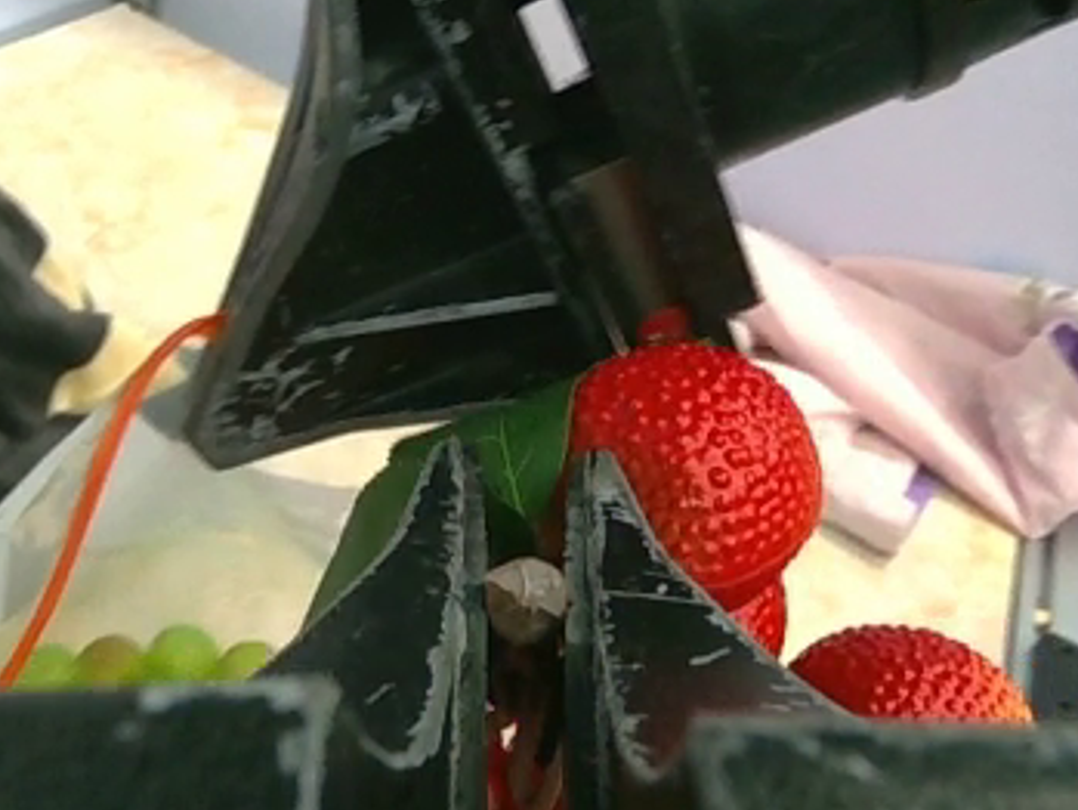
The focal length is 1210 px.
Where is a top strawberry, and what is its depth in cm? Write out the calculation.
Position in the image: (702, 428)
Edges: (615, 359), (802, 547)
Apparent size = √((802 - 615)² + (547 - 359)²) = 265 px
Actual size ≈ 3.2 cm
Distance = focal length × actual size / apparent size = 1210 × 3.2 / 265 = 14.6 cm
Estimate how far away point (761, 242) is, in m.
0.769
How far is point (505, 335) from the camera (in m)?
0.198
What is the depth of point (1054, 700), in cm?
59.8
